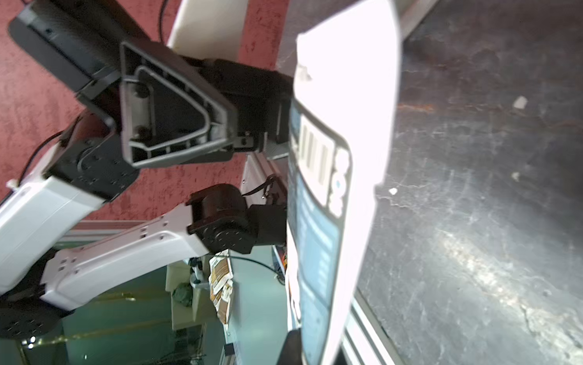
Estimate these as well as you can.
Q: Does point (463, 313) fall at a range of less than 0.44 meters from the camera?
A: yep
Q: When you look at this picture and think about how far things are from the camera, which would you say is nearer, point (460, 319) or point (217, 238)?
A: point (460, 319)
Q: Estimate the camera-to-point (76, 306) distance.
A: 0.36 meters
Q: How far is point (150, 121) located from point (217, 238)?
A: 0.22 meters
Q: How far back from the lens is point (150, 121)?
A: 0.16 meters
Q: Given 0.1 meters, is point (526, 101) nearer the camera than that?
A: nope
